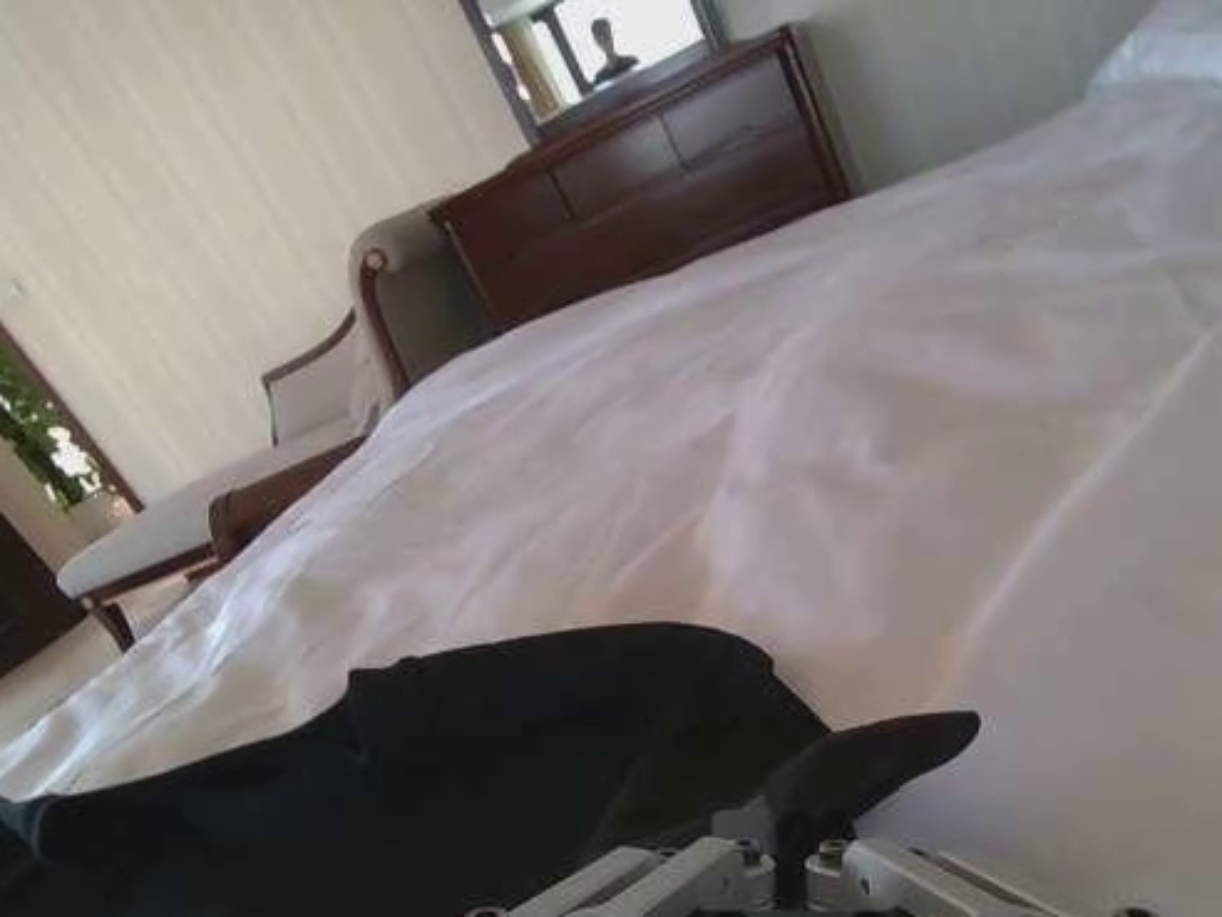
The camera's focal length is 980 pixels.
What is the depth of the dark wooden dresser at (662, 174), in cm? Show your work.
Real size ≈ 112.4 cm
Opposite edges: (463, 257), (821, 109)
Size in the image = √((821 − 463)² + (257 − 109)²) = 387 px
Depth = focal length × real size ÷ size in the image = 980 × 112.4 ÷ 387 = 284.6 cm
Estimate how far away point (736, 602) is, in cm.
43.0
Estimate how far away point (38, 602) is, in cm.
447.6
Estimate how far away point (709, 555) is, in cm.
47.7
